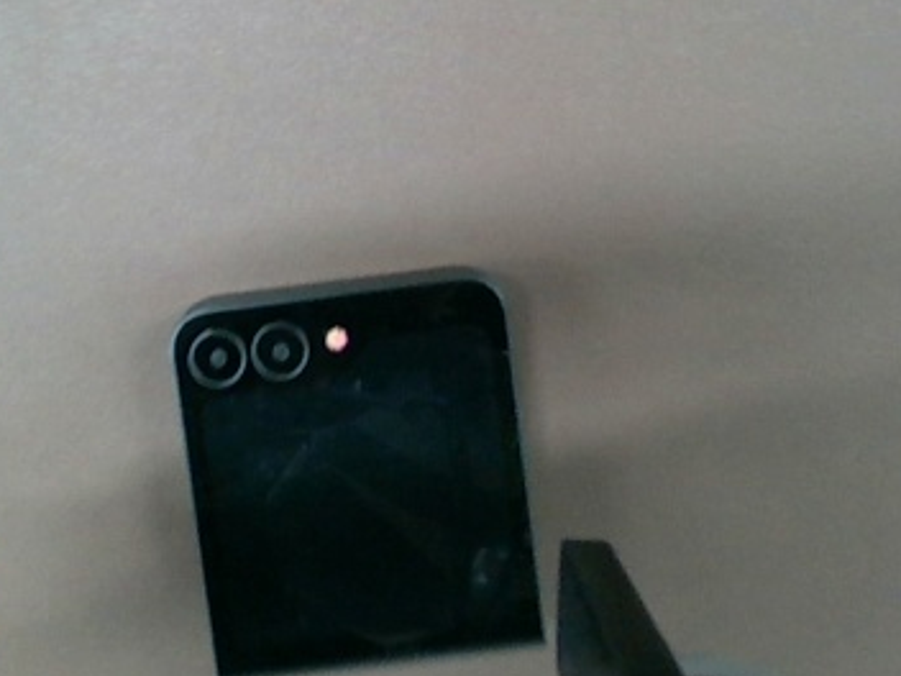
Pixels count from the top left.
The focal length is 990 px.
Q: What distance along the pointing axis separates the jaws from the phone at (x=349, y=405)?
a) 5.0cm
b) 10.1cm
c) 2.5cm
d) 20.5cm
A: a
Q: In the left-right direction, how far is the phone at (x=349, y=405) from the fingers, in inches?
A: Right by 0.5in
